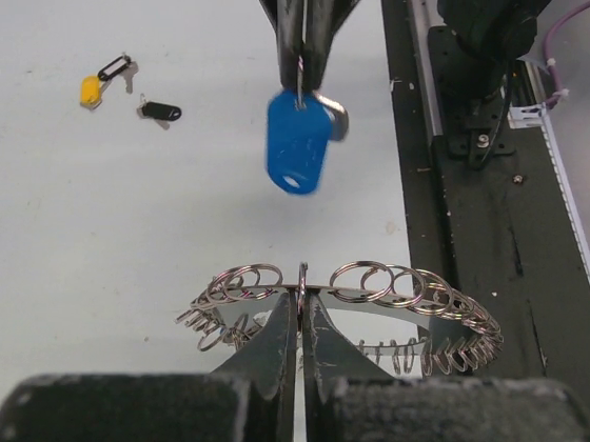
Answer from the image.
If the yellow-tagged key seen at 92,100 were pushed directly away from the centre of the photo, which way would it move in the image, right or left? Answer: left
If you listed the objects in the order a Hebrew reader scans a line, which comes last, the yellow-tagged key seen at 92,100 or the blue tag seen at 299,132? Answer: the yellow-tagged key
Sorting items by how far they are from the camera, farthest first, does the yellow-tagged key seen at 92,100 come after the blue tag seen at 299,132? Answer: no
